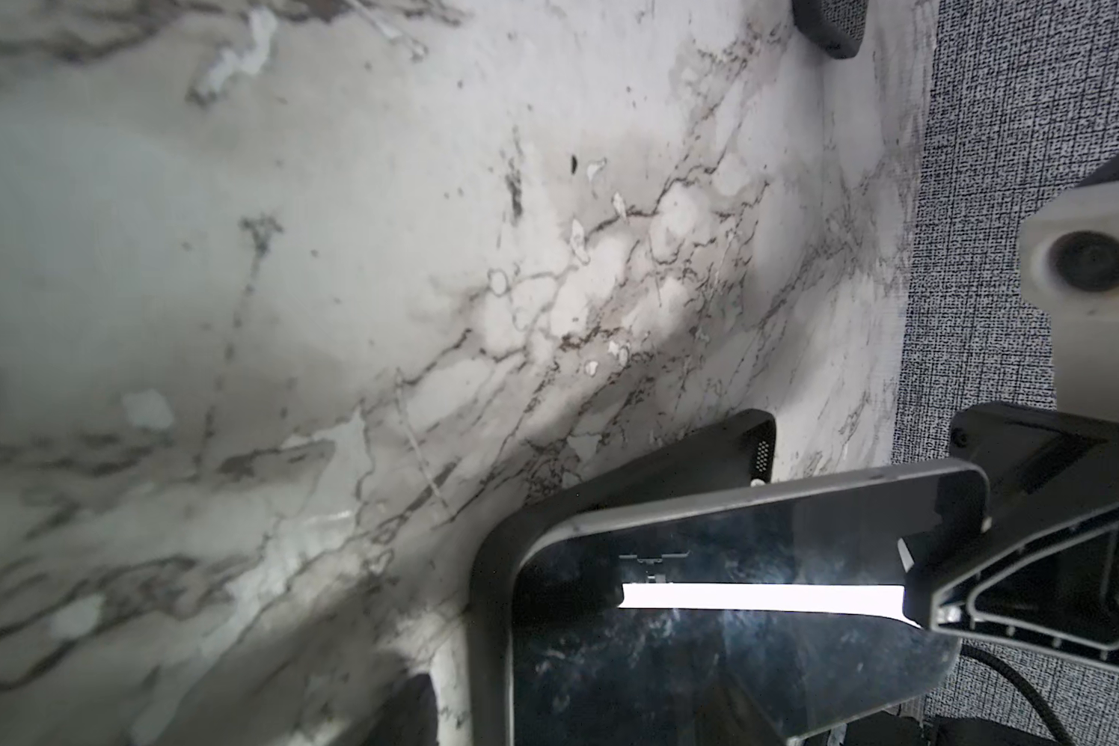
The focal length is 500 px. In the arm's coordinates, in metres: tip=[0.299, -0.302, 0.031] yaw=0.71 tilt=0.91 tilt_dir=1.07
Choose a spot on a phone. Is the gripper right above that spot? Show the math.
Phone: at (610, 669)
Where the gripper would land: (521, 681)
Error right in the image ≈ 0.019 m
Error up in the image ≈ -0.004 m
Image right, in the arm's axes = (cos(yaw), sin(yaw)) = (cos(0.71), sin(0.71)) = (0.758, 0.652)
Image up, in the arm's axes = (-sin(yaw), cos(yaw)) = (-0.652, 0.758)
Move = error right × image right + error up × image up = 0.019 × (0.758, 0.652) + (-0.004) × (-0.652, 0.758) = (0.017, 0.009) m
Goal = tip + move = (0.299, -0.302) + (0.017, 0.009) = (0.316, -0.293) m
Distance to move = √(0.017² + 0.009²) = 0.019 m
Lined up (within 0.02 m)? 0.019 < 0.02, so yes
